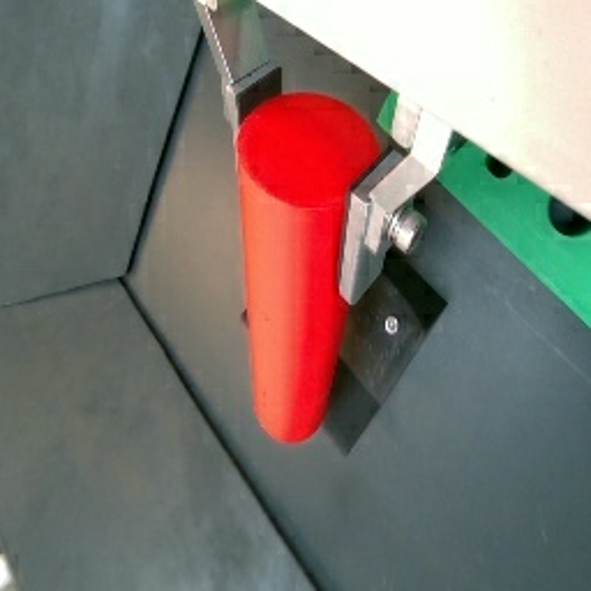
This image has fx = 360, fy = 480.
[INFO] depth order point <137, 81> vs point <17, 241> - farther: point <17, 241>
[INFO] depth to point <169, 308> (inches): 16.0
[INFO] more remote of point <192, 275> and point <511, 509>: point <192, 275>
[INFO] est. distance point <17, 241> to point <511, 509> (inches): 20.1
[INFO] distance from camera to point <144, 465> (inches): 14.5
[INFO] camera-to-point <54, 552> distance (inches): 13.5
